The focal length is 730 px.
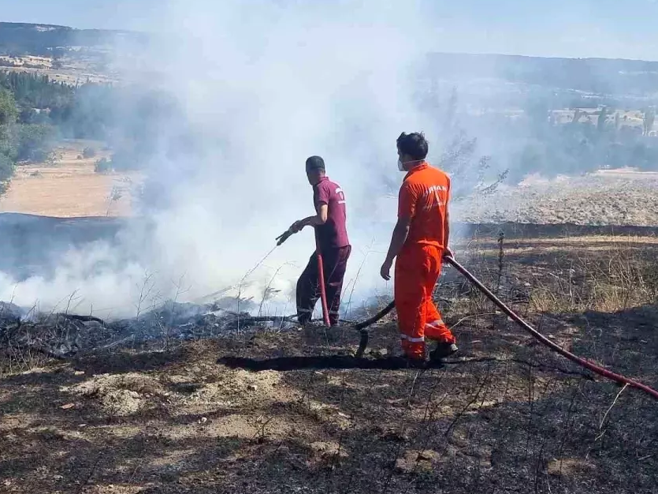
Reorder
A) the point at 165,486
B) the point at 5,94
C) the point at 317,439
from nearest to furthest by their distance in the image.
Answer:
the point at 165,486 → the point at 317,439 → the point at 5,94

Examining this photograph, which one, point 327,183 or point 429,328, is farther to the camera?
point 327,183

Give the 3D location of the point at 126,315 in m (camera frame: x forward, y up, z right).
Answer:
(9.65, -0.91, -2.70)

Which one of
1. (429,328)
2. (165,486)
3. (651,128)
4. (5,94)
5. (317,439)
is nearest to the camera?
(165,486)

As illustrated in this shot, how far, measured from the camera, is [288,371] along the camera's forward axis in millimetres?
4932

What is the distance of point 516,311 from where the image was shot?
7088 mm

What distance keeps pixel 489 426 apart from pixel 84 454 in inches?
84.1

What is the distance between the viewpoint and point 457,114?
21.2 m

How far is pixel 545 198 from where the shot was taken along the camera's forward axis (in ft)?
87.7

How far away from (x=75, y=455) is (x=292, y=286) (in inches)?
281

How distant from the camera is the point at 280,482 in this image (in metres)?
3.32

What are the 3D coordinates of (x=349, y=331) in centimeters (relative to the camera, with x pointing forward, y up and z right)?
(599, -68, 16)

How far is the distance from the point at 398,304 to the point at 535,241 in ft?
35.3

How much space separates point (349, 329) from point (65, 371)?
2.26 metres

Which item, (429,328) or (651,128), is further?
(651,128)

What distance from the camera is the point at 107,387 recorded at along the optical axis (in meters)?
4.49

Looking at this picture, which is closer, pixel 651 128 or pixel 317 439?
pixel 317 439

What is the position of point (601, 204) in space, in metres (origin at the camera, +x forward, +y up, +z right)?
(24.62, 1.39, 8.98)

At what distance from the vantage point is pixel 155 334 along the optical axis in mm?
7303

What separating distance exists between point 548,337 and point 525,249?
7.82 metres

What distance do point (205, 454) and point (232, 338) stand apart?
90.1 inches

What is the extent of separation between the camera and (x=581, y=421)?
4137 millimetres

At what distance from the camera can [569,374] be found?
502cm
